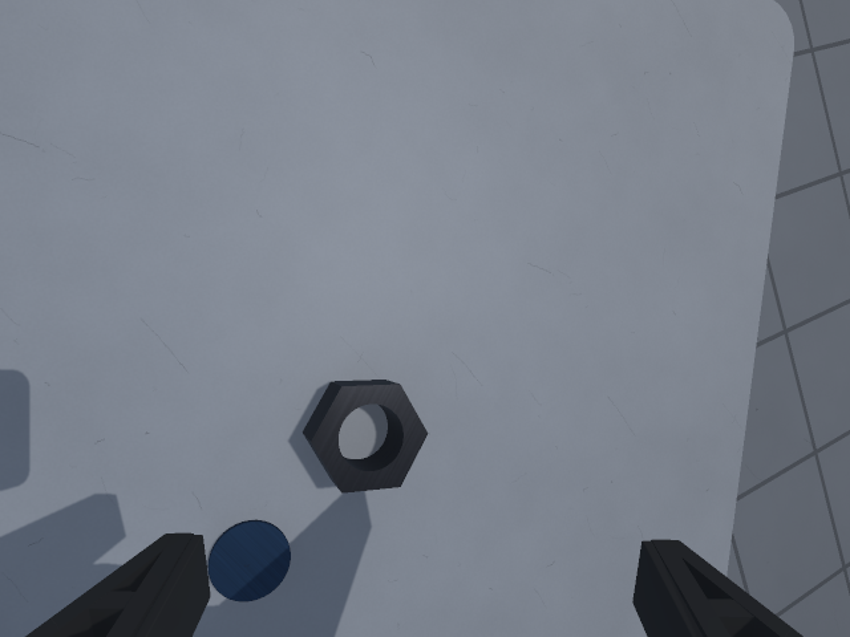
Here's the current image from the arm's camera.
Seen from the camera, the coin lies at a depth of 0.18 meters.
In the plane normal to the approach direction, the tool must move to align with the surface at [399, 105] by 0.01 meters left and 0.08 meters up.
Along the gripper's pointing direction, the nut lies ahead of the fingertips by 0.08 meters.
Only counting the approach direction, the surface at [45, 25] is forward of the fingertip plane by 0.10 meters.
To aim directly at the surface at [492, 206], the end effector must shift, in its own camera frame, up.
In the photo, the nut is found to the left of the gripper.
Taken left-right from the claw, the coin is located 0.05 meters left.
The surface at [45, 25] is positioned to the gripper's left.
